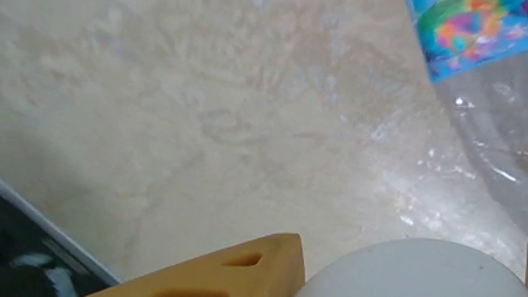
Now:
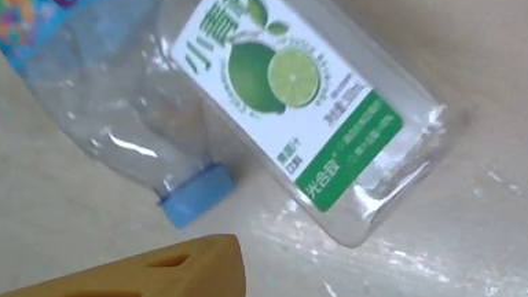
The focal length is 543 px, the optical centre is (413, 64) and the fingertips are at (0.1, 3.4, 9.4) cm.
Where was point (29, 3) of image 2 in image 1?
[498, 16]
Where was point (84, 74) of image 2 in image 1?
[516, 106]
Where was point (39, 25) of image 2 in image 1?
[499, 43]
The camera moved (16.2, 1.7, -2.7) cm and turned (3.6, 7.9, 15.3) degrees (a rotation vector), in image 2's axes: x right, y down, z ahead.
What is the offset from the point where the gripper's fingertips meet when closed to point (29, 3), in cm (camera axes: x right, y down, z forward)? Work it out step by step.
In image 1: (498, 16)
Lens distortion: small
Without the rotation = (498, 16) rotated by (-3.6, -7.9, -15.3) degrees = (412, 40)
Parallax in x = 412 - 29 = 383 px
Pixels from centre = 412 - 413 = -1 px
Depth = (focal length * move right - pixels from centre * move ahead) / parallax = (543 * 16.2 - (-1) * (-2.7)) / 383 = (8796.6 - 2.7) / 383 = 8793.9 / 383 = 23.0 cm
Right of the camera = (x - centre x) * depth / focal length = (29 - 413) * 23.0 / 543 = -16.3 cm
Down from the camera = (y - centre y) * depth / focal length = (3 - 64) * 23.0 / 543 = -2.6 cm
Offset = (right, down, depth) - fingertips = (-16.3, -2.6, 23.0) - (0.1, 3.4, 9.4) = (-16.4, -6.0, 13.6) cm
Would closing now pinch that exact spot? no
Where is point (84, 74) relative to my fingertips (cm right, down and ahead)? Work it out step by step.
In image 1: (516, 106)
Lens distortion: small
Without the rotation = (516, 106) rotated by (-3.6, -7.9, -15.3) degrees = (453, 121)
Parallax in x = 453 - 84 = 369 px
Pixels from centre = 453 - 413 = 40 px
Depth = (focal length * move right - pixels from centre * move ahead) / parallax = (543 * 16.2 - 40 * (-2.7)) / 369 = (8796.6 - (-108)) / 369 = 8904.6 / 369 = 24.1 cm
Right of the camera = (x - centre x) * depth / focal length = (84 - 413) * 24.1 / 543 = -14.6 cm
Down from the camera = (y - centre y) * depth / focal length = (74 - 64) * 24.1 / 543 = 0.4 cm
Offset = (right, down, depth) - fingertips = (-14.6, 0.4, 24.1) - (0.1, 3.4, 9.4) = (-14.7, -3.0, 14.7) cm
Would closing now pinch that exact spot? no
